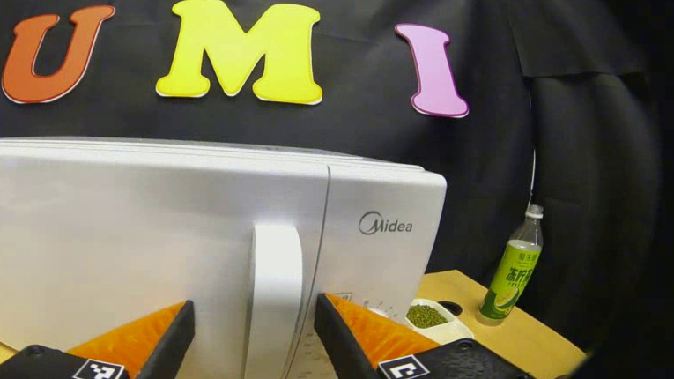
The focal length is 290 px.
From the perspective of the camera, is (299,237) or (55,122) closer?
(299,237)

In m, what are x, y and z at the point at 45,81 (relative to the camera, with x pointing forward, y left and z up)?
(0.303, 0.584, 0.269)

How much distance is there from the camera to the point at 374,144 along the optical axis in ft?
1.89

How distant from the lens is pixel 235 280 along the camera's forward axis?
0.390 feet

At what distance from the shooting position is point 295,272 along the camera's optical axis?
10.6 centimetres

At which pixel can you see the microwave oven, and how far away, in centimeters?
[186, 248], 10.9 centimeters

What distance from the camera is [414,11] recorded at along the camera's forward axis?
1.947 ft

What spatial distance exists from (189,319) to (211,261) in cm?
3.7

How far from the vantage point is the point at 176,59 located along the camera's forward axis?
0.43m

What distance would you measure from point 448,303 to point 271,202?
1.415 feet

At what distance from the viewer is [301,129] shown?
53.3 centimetres

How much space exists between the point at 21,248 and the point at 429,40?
0.82 metres

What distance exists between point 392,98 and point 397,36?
192 millimetres

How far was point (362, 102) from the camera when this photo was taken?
0.56m

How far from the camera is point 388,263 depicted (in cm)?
14.4

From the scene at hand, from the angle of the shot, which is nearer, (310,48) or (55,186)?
(55,186)

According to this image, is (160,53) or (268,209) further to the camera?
(160,53)

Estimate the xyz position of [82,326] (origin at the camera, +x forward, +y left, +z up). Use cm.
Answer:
(9.2, 13.5, -9.5)
